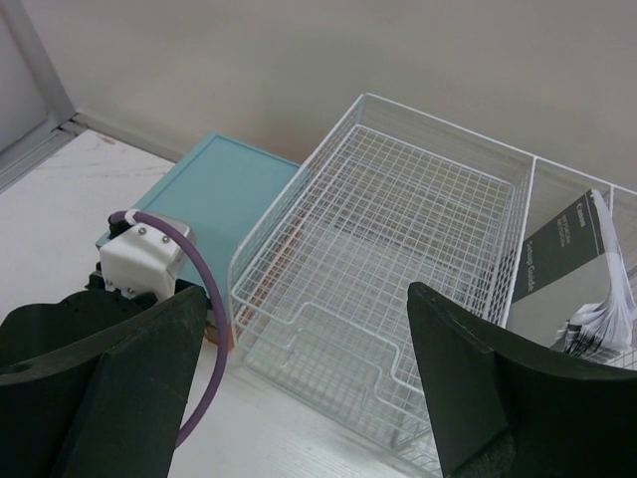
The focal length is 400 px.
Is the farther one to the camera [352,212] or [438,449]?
[352,212]

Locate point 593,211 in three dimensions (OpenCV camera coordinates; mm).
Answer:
(275, -30, 392)

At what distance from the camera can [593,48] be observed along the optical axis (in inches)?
14.12

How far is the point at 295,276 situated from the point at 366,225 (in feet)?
0.480

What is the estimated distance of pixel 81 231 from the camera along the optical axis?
2.020ft

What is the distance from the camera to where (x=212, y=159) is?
0.533 meters

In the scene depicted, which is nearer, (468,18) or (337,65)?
(468,18)

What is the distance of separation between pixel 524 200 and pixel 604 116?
4.35 inches

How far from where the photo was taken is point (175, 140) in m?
0.733

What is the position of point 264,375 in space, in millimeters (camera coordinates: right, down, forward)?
(-74, 175, 512)

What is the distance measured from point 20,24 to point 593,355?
997 millimetres

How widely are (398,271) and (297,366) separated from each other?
222 mm

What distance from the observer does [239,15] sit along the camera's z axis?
489mm

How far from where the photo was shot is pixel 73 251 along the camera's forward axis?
594mm

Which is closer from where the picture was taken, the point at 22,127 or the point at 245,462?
the point at 245,462

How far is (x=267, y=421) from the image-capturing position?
0.480 m

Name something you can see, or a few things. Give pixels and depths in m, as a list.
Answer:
- grey booklet (557, 264): 0.412 m

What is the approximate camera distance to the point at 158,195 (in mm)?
487
